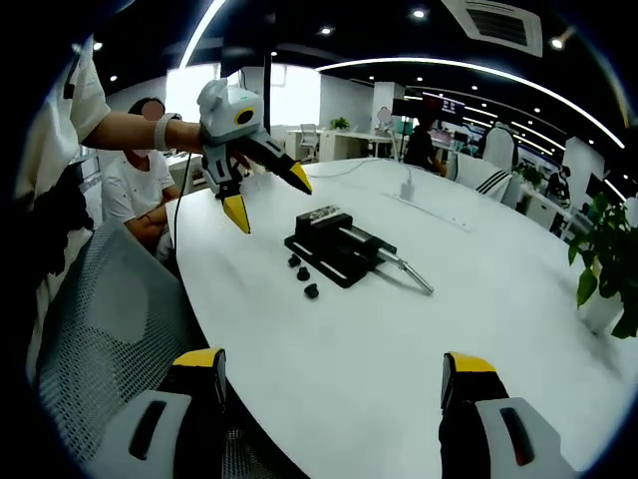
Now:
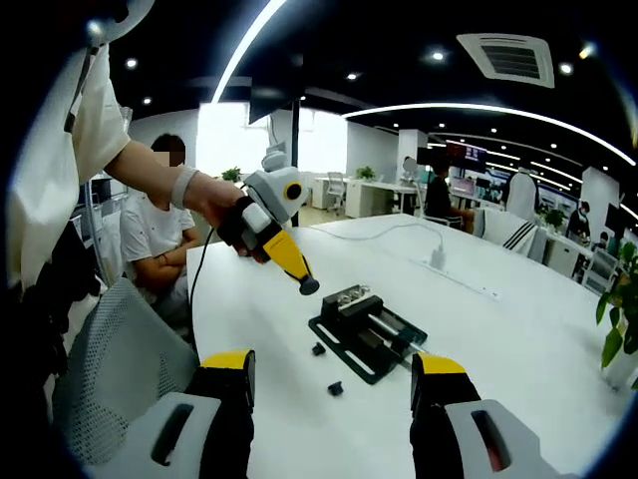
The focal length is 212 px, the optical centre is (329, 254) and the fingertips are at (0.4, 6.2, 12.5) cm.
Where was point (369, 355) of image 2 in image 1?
[342, 264]
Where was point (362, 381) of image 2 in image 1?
[336, 285]
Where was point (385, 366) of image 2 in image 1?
[357, 274]
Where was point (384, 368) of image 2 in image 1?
[356, 276]
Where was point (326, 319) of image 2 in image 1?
[300, 236]
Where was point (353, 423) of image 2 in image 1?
[328, 320]
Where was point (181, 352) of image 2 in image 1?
[168, 284]
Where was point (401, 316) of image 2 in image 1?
[372, 234]
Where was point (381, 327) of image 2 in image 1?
[350, 237]
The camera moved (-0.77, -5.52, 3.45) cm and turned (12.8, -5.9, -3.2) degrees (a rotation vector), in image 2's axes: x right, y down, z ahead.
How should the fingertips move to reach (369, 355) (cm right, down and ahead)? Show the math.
In image 1: (342, 264)
Lens distortion: too large to triangulate
Depth ≈ 26.1 cm
Right of the camera ≈ 5.4 cm
Down from the camera ≈ 13.8 cm
From the fingertips = (right, down, depth) − fingertips = (5.4, 13.8, 26.1) − (0.4, 6.2, 12.5) = (5.0, 7.6, 13.6) cm
Between the fingers? no
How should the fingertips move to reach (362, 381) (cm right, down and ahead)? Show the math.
In image 1: (336, 285)
Lens distortion: too large to triangulate
Depth ≈ 23.3 cm
Right of the camera ≈ 4.2 cm
Down from the camera ≈ 16.3 cm
From the fingertips = (right, down, depth) − fingertips = (4.2, 16.3, 23.3) − (0.4, 6.2, 12.5) = (3.8, 10.1, 10.8) cm
Between the fingers? no
